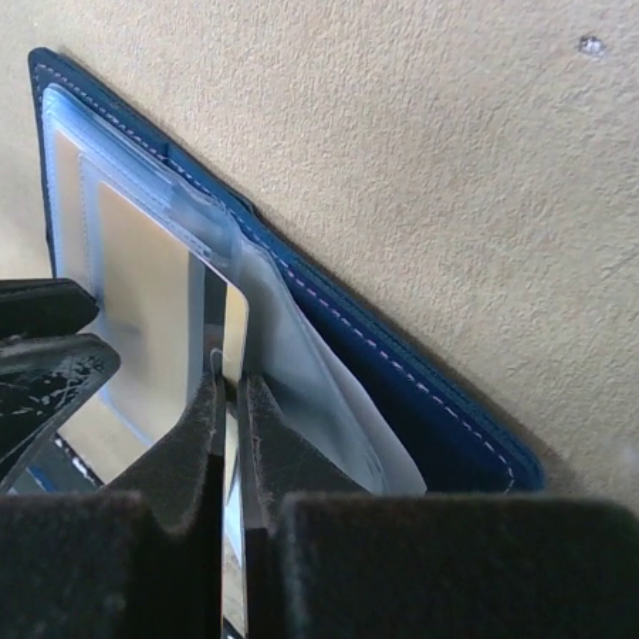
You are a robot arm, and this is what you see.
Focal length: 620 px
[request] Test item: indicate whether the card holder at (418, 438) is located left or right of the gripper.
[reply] right
